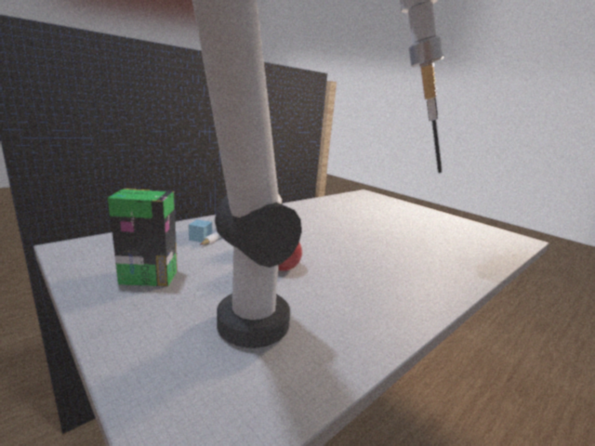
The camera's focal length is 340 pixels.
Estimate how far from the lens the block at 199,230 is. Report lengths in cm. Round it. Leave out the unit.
82
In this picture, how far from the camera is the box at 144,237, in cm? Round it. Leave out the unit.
59
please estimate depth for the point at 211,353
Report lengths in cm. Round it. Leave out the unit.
47
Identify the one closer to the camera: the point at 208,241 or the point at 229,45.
point at 229,45
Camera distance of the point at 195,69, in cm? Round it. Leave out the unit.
116
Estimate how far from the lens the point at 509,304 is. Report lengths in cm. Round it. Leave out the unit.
237
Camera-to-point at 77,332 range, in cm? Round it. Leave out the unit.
49
